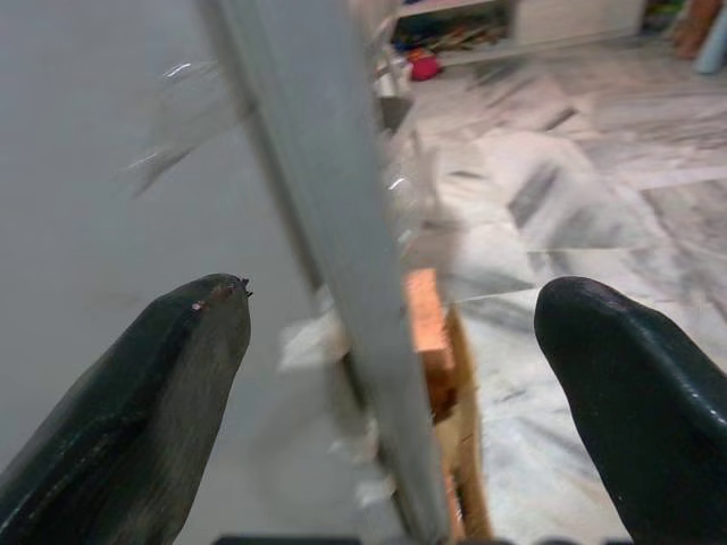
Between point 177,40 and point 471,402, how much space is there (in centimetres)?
88.3

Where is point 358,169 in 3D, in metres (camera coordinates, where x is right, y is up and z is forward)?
(-0.003, 0.039, 0.177)

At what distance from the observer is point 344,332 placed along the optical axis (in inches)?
9.51

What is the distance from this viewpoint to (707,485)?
0.200 ft

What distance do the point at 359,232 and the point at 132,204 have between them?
0.291 feet

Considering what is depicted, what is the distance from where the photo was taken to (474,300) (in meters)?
1.124

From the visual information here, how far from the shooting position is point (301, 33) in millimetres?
141

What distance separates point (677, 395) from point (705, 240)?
1361mm

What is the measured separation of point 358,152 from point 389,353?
5.07 inches

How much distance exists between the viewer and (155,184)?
16.8 centimetres

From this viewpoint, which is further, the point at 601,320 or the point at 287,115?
the point at 287,115

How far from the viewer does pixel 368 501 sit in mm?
406

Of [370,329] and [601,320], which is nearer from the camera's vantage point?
[601,320]

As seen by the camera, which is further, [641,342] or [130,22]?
[130,22]

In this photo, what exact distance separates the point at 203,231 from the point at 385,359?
130 millimetres

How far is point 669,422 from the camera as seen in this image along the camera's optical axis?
2.54 inches

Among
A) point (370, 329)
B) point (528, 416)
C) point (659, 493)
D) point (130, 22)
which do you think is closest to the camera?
point (659, 493)

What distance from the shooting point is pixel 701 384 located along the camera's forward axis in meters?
0.061

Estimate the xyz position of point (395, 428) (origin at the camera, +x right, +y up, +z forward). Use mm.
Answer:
(21, -111, 326)

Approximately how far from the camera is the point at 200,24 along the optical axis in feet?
0.442

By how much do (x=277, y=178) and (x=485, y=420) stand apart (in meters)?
0.847

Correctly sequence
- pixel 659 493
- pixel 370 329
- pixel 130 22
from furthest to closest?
pixel 370 329
pixel 130 22
pixel 659 493

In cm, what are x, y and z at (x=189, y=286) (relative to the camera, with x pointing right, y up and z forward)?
(-3.3, -0.3, 8.5)
